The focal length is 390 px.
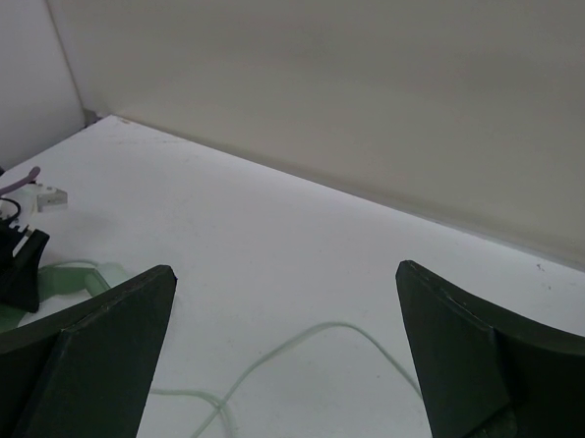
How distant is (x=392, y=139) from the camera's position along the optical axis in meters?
0.665

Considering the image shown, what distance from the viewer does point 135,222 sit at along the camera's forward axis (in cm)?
68.1

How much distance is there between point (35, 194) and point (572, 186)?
0.751 m

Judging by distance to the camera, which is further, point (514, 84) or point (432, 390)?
point (514, 84)

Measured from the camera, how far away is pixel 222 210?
2.325ft

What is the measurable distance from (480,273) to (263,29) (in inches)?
21.02

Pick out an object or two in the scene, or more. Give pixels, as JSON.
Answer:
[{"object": "cable", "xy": [321, 328]}]

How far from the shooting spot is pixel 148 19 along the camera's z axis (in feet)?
2.456

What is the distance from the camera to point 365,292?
57.6 centimetres

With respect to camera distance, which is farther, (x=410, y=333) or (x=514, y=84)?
(x=514, y=84)

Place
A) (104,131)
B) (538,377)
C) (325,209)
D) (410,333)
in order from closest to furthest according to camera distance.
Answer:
(538,377), (410,333), (325,209), (104,131)

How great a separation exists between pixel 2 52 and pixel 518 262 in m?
1.071

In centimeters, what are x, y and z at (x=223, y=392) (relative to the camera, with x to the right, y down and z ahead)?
(-8.2, 20.8, 46.4)

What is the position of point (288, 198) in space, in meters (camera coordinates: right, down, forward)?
(-0.007, -0.038, 0.736)

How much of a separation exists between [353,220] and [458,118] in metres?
0.238

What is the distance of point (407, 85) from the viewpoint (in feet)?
1.971

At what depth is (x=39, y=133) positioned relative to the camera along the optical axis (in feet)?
3.064

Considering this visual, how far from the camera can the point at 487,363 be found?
0.078 metres
